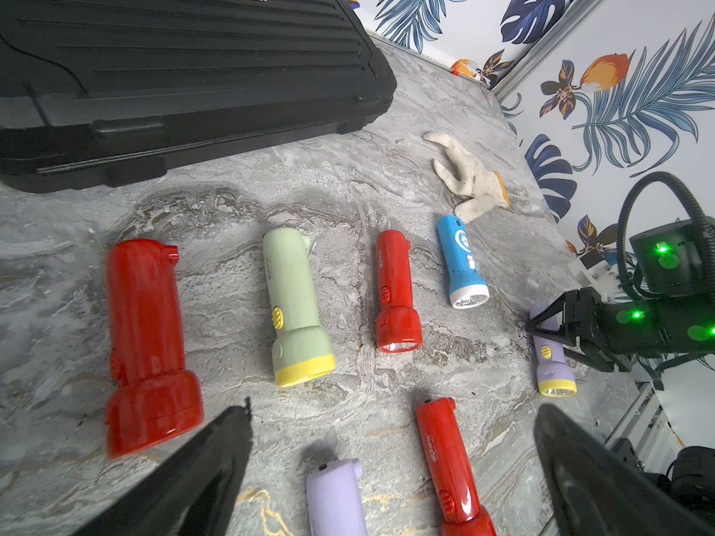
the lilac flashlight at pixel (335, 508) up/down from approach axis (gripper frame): 6.0 inches down
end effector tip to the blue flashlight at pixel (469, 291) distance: 10.8 inches
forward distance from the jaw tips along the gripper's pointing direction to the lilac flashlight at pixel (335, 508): 1.9 inches
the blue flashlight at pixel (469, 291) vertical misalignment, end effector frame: 4.3 inches down
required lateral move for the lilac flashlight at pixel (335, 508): left
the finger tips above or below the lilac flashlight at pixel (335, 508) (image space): above
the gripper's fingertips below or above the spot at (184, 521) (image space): above
